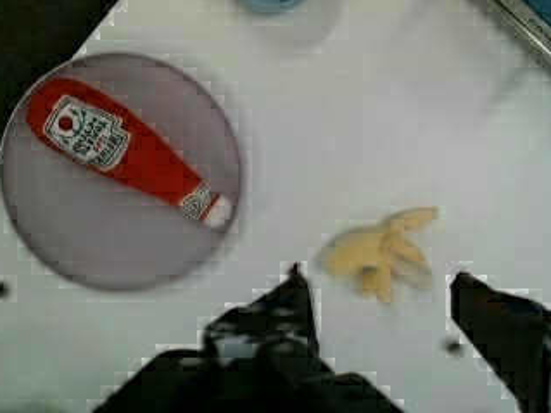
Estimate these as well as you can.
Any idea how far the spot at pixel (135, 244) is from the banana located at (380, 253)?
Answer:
~25.4 centimetres
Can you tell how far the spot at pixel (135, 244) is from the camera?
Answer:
~55.1 centimetres
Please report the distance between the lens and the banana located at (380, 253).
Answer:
~55.7 centimetres
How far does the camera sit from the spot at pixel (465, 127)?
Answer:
~55.5 centimetres
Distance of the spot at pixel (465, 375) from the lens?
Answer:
~56.6 centimetres
